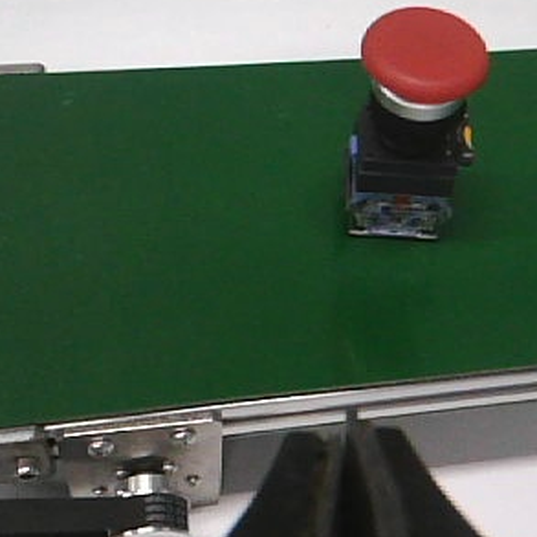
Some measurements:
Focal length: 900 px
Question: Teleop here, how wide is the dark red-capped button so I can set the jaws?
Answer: 36 mm

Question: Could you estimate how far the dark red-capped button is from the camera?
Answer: 262 mm

